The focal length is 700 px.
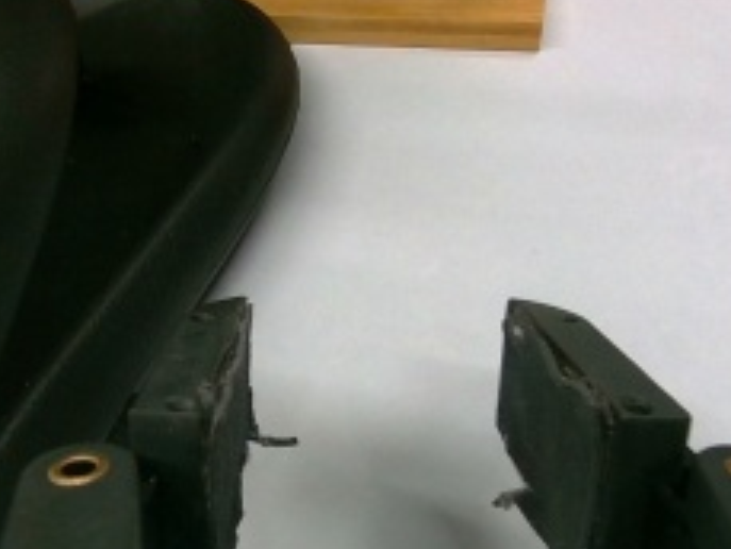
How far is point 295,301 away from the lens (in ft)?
0.51

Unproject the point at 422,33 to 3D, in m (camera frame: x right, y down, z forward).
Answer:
(0.018, -0.075, 0.222)

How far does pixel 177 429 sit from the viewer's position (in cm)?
6.9

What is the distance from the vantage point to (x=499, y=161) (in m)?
0.18

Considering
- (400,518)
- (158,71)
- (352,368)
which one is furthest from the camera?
(158,71)

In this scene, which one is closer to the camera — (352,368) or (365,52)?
(352,368)

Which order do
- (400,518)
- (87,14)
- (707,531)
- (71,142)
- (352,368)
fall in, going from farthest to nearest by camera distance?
1. (87,14)
2. (71,142)
3. (352,368)
4. (400,518)
5. (707,531)

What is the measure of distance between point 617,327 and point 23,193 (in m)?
0.12

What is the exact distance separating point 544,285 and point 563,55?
9.4cm

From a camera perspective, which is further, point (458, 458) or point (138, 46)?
point (138, 46)

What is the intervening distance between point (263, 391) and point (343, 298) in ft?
0.10

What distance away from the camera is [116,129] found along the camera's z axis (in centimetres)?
17.4

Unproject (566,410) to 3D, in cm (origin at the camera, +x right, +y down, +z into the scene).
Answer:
(2.2, 1.5, 7.9)

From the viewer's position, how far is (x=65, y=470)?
0.218 feet

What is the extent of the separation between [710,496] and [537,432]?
0.083ft

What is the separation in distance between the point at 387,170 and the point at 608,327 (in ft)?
0.23

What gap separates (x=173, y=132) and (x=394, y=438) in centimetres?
9.3

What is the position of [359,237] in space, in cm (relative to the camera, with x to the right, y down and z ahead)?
(-0.2, -0.9, 16.9)

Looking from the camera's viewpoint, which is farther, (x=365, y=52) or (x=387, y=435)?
(x=365, y=52)

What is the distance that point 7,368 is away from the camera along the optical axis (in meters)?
0.12

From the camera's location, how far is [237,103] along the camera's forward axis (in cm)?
17.6

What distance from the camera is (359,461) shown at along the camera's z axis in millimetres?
128

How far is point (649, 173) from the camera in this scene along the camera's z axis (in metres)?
0.18
